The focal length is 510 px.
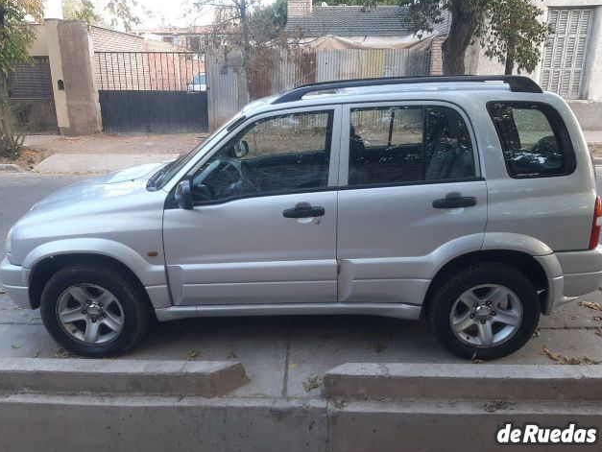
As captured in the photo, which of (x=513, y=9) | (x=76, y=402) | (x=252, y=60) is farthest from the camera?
(x=252, y=60)

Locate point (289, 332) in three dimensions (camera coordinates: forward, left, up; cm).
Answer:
(399, 9, -83)

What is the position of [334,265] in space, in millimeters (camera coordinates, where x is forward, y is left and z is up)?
(3388, -223, -261)

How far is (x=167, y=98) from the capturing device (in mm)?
15430

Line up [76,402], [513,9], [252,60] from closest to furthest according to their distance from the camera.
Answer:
[76,402]
[513,9]
[252,60]

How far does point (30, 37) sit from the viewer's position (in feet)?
39.3

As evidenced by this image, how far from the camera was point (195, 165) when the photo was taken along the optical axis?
341 centimetres

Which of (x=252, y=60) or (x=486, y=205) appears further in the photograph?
(x=252, y=60)

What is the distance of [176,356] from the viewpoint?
3.67 m

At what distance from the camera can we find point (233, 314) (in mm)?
3559

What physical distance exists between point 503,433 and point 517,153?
175 cm

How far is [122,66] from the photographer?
54.9 ft

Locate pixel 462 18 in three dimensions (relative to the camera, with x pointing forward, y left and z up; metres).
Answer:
(10.71, -3.39, 4.36)

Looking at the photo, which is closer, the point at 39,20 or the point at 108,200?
the point at 108,200

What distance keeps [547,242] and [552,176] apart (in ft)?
1.42

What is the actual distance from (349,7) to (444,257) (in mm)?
19865

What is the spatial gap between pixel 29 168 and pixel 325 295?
10602mm

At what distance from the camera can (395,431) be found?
283 centimetres

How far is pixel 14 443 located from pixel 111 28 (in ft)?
67.2

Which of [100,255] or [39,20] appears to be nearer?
[100,255]

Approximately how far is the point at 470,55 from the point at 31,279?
44.6 feet

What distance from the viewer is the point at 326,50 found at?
15.1 m

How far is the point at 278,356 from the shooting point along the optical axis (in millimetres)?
3632
